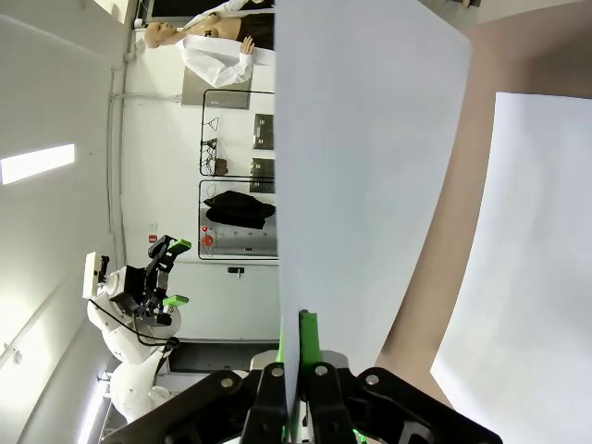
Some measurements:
Q: Give me the difference in range between the spot at <202, 292> and the spot at <126, 130>, the first being farther. Round it.
A: Roughly 3 ft.
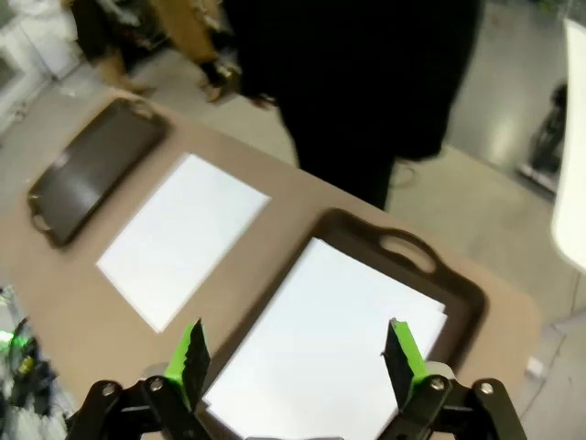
Q: Give me the difference in range between the spot at <502, 32> and the spot at <340, 399>, the first being farther. Round it.
A: Roughly 6 ft.
